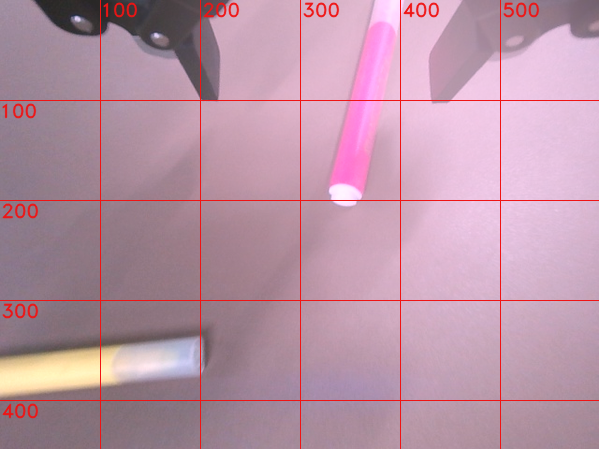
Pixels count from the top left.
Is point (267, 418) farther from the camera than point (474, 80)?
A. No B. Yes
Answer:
A.
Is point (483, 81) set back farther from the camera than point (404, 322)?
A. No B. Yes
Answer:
B.
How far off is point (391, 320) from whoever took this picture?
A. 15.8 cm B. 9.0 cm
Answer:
A.
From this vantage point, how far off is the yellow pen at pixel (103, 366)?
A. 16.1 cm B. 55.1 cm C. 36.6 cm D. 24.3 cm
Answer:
A.
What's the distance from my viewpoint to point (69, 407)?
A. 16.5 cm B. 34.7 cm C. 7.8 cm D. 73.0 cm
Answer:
A.
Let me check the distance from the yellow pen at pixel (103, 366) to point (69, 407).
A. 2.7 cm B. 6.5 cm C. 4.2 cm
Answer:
A.
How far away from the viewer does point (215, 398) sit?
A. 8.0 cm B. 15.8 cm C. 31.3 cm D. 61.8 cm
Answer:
B.
